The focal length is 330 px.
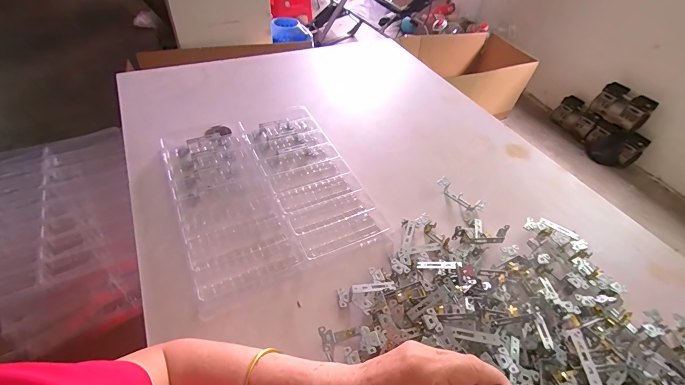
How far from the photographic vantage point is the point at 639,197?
193.9cm

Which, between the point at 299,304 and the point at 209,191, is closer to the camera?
the point at 299,304

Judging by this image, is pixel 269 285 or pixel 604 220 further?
pixel 604 220

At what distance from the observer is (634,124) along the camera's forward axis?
2041 millimetres

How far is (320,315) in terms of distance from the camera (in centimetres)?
50.7

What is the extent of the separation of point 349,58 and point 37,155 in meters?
0.920

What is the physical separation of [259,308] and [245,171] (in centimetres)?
31.0

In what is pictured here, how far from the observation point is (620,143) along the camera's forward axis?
82.41 inches

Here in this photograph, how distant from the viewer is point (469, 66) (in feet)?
8.564

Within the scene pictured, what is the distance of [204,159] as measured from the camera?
719mm

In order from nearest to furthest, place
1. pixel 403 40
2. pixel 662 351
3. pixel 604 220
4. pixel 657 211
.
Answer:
pixel 662 351
pixel 604 220
pixel 657 211
pixel 403 40

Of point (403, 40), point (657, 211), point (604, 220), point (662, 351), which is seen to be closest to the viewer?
point (662, 351)

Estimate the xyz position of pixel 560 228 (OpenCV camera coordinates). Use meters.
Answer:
(0.422, 0.070, 0.641)

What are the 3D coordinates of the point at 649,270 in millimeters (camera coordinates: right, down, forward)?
(572, 145, 618)

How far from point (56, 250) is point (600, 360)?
952 millimetres

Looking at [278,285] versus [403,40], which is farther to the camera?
[403,40]

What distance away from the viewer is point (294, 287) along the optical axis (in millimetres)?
529

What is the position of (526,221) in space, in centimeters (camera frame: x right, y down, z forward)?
(37.2, 5.9, 67.0)

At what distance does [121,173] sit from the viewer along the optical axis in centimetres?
77.7

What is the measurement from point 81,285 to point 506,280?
72.5 cm

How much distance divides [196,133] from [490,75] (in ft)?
6.136

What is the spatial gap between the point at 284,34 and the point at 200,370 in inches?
100.91

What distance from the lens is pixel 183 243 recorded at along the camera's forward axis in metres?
0.544
